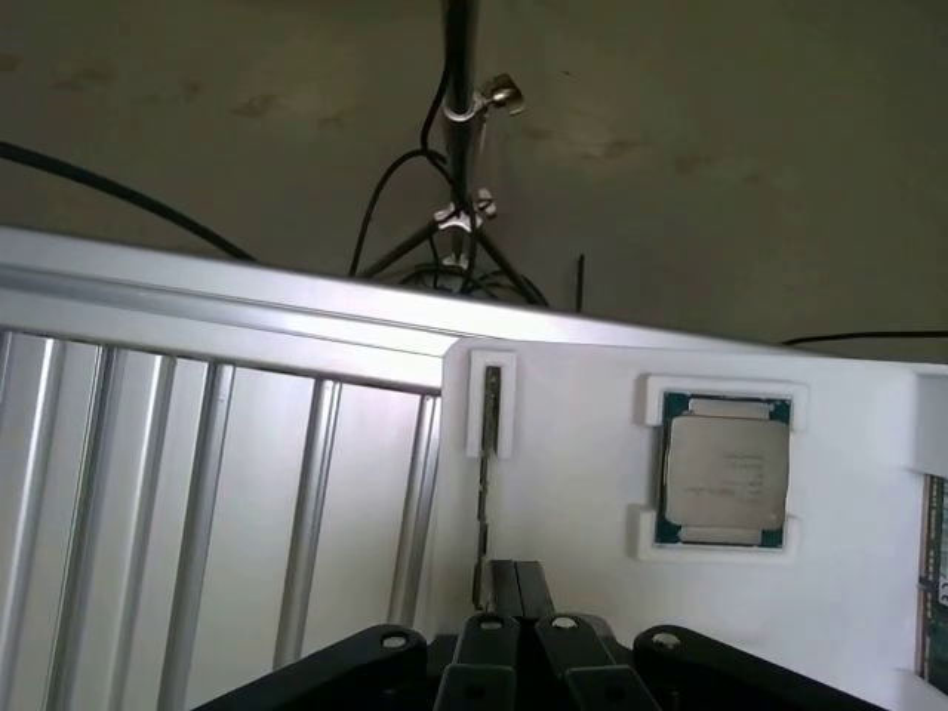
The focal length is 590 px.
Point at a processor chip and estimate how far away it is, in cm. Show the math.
Location: (726, 448)
Opposite edges: (719, 543), (729, 399)
Size in the image = √((729 − 719)² + (543 − 399)²) = 144 px
Real size ≈ 5.0 cm
Distance from the camera = focal length × real size ÷ size in the image = 590 × 5.0 ÷ 144 = 20.5 cm
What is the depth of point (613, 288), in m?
1.085
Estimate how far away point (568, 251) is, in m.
1.084
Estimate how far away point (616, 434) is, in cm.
21.1
